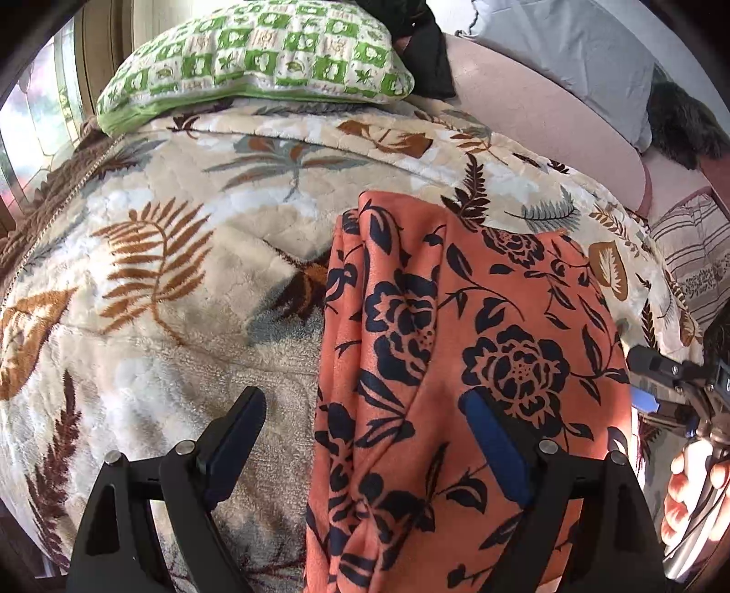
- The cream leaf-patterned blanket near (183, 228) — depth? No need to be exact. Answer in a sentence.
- By my estimate, the cream leaf-patterned blanket near (183, 228) is 8 inches from the camera.
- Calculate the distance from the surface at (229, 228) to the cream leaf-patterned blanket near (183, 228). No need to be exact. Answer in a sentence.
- The segment joining the surface at (229, 228) and the cream leaf-patterned blanket near (183, 228) has a length of 2 inches.
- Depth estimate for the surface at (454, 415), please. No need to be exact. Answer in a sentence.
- The surface at (454, 415) has a depth from the camera of 4 inches.
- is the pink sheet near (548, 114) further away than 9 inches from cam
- Yes
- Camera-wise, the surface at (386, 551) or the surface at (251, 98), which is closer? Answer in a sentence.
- Of the surface at (251, 98) and the surface at (386, 551), the one nearer the lens is the surface at (386, 551).
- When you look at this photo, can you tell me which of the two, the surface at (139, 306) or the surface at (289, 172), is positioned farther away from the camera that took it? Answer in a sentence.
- Ranking the surface at (139, 306) and the surface at (289, 172) by depth, the farther comes out as the surface at (289, 172).
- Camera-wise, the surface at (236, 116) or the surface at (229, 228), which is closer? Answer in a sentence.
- Of the two, the surface at (236, 116) and the surface at (229, 228), the one nearest the camera is the surface at (229, 228).
